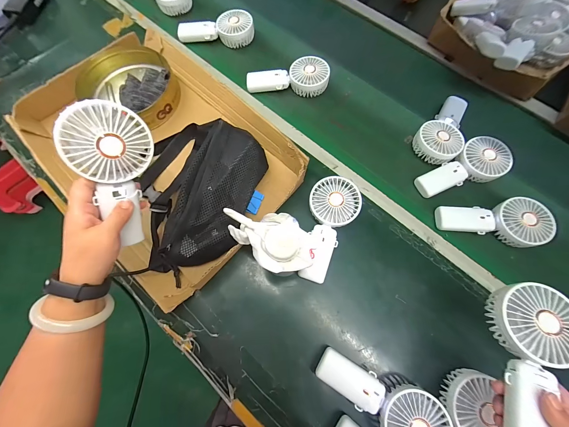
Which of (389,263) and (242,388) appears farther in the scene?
(389,263)

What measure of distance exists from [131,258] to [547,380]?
0.56 m

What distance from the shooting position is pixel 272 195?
0.46m

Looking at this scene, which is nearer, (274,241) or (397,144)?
(274,241)

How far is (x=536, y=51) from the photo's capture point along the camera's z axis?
53.7 centimetres

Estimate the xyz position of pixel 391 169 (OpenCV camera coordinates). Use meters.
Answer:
(0.225, -0.092, 0.510)

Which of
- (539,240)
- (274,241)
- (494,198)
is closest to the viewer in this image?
(274,241)

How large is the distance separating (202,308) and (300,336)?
0.549ft

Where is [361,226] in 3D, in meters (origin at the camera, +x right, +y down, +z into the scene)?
(0.140, 0.023, 0.439)

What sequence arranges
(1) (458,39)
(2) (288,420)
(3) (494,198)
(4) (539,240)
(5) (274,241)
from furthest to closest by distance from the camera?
1. (1) (458,39)
2. (3) (494,198)
3. (4) (539,240)
4. (2) (288,420)
5. (5) (274,241)

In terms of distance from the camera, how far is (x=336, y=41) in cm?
70.3

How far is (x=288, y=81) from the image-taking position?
54.1 cm

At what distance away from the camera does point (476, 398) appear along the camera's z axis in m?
0.33

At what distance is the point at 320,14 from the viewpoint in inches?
27.16

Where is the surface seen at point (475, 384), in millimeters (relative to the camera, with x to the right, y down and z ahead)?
(262, 234, 332)

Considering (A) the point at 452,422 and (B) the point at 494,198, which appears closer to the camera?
(A) the point at 452,422

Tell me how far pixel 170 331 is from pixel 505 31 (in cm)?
93.8

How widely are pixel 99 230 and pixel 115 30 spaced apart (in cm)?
61.6

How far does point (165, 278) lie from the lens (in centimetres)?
39.7

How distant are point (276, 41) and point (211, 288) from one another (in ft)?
2.06

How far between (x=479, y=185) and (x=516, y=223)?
0.300 feet

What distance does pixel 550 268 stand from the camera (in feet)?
1.57

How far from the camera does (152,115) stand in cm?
48.6
